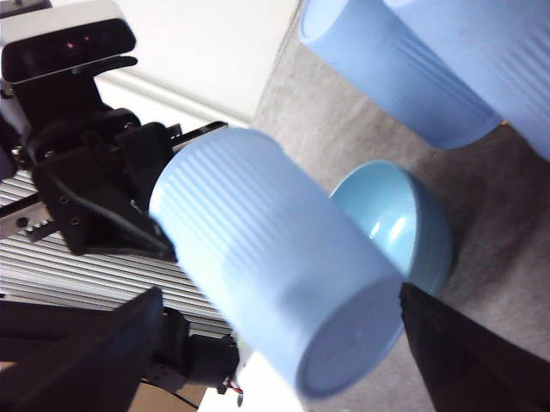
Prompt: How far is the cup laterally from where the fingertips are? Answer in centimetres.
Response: left by 0.6 centimetres

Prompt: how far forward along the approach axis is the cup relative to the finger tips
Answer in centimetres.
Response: 2.4 centimetres

